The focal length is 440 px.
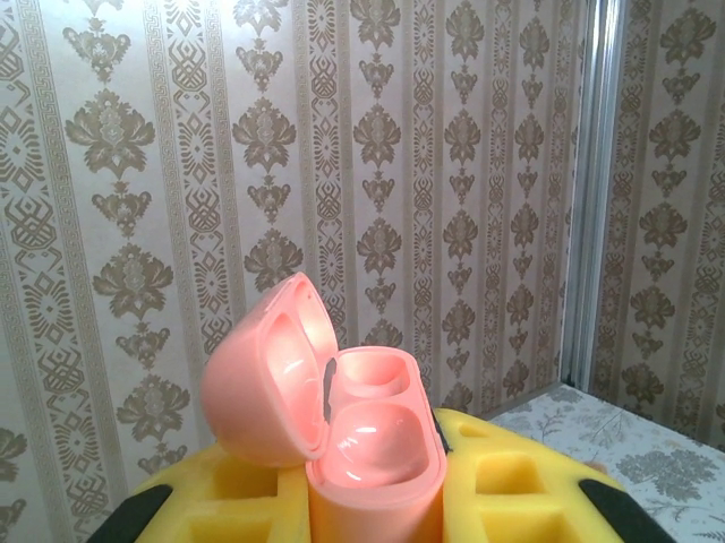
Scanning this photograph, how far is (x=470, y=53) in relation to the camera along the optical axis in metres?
0.585

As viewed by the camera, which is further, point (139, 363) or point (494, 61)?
point (494, 61)

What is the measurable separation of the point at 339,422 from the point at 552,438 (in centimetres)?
66.4

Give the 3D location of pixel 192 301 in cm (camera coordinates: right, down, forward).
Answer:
(-17.9, 3.0, 45.3)

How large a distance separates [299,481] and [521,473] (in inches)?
1.33

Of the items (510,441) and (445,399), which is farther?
(445,399)

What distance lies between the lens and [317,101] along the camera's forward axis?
484mm

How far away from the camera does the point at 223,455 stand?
0.071 meters

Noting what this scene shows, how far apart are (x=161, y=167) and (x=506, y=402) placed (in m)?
0.653

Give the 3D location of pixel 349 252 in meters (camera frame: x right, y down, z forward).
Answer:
(-0.021, -0.024, 0.543)

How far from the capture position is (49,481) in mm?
412

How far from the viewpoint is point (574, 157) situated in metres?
0.747

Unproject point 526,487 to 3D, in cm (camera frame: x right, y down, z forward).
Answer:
(2.4, 3.3, 6.7)

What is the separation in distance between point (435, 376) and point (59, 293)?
0.486m

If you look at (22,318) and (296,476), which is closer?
(296,476)

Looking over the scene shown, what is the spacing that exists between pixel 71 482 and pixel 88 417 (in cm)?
6.6

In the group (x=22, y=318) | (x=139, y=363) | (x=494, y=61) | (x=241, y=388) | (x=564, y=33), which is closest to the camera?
(x=241, y=388)

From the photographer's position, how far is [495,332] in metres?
0.719

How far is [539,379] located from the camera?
0.812 metres

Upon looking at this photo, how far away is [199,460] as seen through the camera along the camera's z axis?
0.071 metres

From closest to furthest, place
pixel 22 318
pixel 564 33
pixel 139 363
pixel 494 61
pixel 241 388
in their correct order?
pixel 241 388 → pixel 22 318 → pixel 139 363 → pixel 494 61 → pixel 564 33

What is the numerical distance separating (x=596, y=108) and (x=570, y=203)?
15.8 centimetres

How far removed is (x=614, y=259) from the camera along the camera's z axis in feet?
2.472
